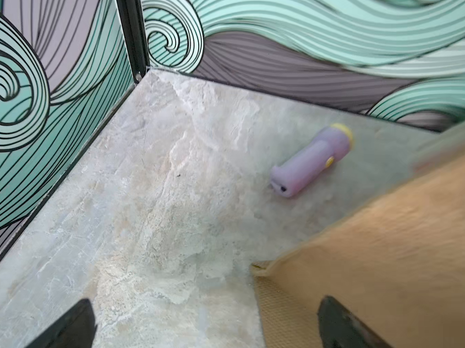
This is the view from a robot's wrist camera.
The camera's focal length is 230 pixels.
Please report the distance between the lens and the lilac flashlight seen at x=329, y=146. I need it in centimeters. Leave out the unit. 29.8
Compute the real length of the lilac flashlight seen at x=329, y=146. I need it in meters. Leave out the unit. 0.127
